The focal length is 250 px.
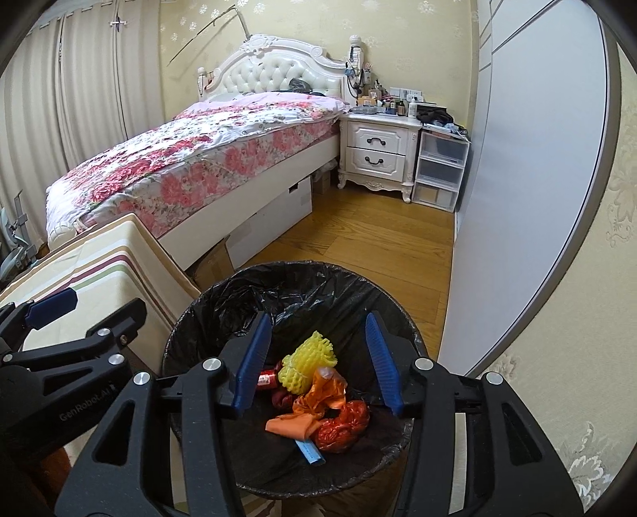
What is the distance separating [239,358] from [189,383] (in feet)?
0.07

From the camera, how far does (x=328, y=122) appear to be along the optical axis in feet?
4.44

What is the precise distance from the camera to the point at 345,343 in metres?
0.29

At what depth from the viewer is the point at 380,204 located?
1.61 m

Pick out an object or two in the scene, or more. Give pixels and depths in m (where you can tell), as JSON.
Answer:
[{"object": "black bag", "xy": [302, 291], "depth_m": 0.321}, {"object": "blue strip", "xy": [311, 451], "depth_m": 0.198}, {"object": "yellow foam net", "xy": [308, 360]}, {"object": "wooden floor", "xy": [378, 238], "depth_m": 1.316}, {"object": "red mesh wad", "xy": [344, 424]}, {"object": "trash bin", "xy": [190, 317], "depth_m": 0.260}]

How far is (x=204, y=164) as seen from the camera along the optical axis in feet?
2.39

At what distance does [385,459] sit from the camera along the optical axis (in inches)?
5.47

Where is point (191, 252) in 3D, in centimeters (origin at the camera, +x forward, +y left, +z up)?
(80.8, 46.3, 1.6)

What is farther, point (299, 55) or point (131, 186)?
point (299, 55)

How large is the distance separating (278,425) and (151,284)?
245 millimetres

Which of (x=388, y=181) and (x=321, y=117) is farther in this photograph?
(x=388, y=181)

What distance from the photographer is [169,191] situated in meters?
0.64

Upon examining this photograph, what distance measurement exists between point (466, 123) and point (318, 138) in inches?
45.66

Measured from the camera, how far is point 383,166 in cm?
152.9

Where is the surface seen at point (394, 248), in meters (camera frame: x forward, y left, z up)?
(1.253, -0.395, 0.044)

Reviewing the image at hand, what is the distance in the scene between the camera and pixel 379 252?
1.23 metres

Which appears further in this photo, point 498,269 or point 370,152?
point 370,152

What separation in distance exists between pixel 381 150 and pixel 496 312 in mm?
1356
